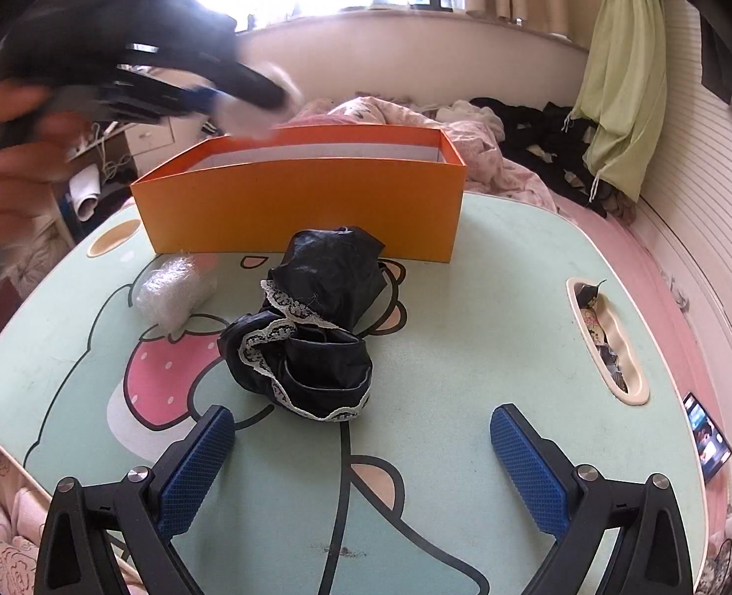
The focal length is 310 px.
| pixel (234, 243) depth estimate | 0.214 metres. |
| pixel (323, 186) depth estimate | 0.181 metres. |
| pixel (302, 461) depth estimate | 0.109 metres. |
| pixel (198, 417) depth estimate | 0.117 metres. |
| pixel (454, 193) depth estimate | 0.176 metres. |
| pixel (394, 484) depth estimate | 0.103 metres. |
